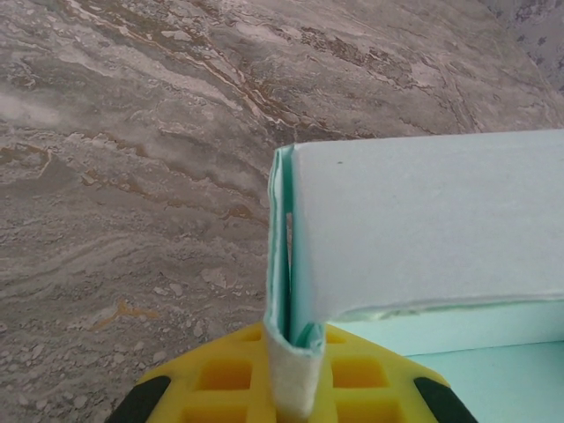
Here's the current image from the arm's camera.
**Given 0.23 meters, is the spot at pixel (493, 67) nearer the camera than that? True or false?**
False

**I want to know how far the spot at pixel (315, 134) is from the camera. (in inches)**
~8.3 inches

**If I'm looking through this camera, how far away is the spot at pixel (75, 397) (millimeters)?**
~102 millimeters

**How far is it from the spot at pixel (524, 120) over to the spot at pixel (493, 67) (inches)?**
~3.5 inches

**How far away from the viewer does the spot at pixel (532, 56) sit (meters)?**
~0.587 meters

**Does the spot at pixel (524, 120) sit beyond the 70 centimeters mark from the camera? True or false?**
False

